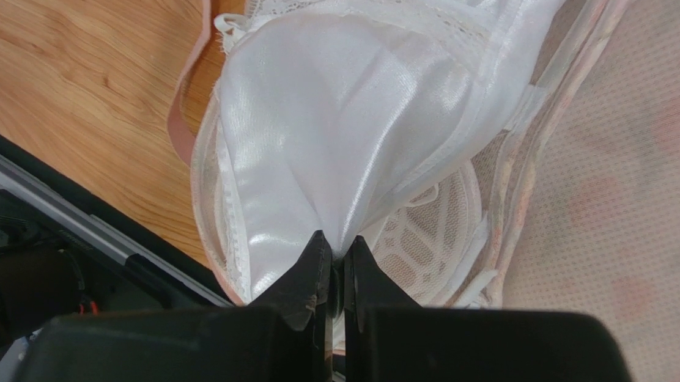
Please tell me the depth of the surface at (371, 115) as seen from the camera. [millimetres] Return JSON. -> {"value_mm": 132}
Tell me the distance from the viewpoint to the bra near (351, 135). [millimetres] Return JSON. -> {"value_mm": 135}
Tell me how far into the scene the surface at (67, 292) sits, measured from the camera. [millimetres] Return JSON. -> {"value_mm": 294}
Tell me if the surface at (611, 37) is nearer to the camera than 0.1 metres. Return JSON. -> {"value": false}
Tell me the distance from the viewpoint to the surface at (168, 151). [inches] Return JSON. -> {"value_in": 11.2}
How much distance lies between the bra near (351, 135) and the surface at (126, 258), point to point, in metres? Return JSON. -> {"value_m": 0.256}
